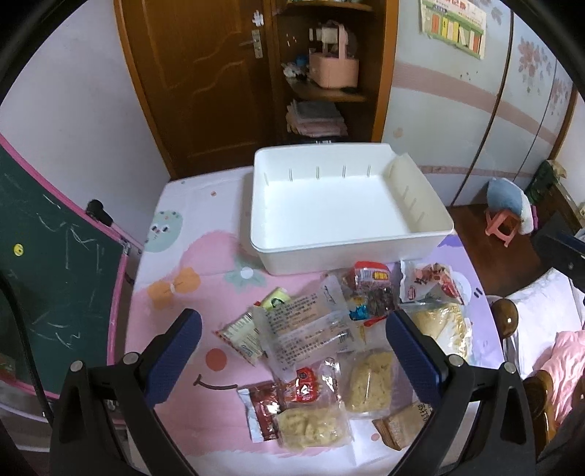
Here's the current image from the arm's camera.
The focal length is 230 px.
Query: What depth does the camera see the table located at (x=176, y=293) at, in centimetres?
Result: 34.5 centimetres
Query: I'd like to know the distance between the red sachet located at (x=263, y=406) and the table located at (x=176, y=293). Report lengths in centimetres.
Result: 23.3 centimetres
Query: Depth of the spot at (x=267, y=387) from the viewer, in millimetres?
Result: 253 millimetres
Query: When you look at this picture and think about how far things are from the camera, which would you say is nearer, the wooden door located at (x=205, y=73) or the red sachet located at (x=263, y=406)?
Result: the red sachet
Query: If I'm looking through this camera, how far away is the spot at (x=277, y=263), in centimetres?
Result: 31.4 centimetres
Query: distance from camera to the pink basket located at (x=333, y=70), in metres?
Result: 0.706 metres
